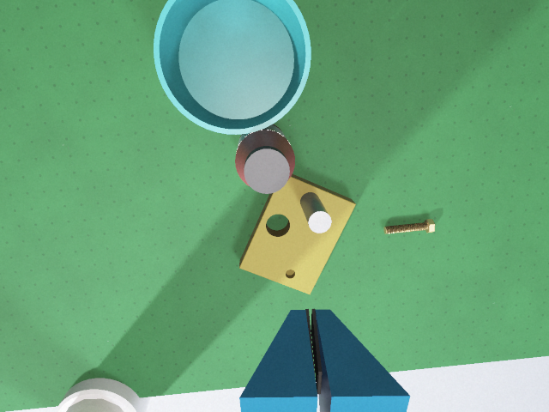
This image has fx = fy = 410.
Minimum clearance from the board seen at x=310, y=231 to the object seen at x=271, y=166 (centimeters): 0.5 centimeters
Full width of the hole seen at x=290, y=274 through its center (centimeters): 1.0 centimeters
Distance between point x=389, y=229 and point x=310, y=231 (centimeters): 7.9 centimeters
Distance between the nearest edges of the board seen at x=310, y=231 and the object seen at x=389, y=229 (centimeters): 4.1 centimeters
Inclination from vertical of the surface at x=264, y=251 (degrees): 90°
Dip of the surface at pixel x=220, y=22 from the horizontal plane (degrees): 0°
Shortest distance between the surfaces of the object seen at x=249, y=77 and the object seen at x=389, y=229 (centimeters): 15.4 centimeters
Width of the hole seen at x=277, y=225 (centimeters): 2.3 centimeters
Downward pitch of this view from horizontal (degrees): 73°
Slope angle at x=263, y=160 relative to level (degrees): 0°
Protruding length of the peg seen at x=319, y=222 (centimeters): 5.9 centimeters
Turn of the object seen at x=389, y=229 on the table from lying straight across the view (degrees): 5°
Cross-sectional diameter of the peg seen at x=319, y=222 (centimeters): 1.8 centimeters
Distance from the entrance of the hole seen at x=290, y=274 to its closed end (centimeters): 0.7 centimeters
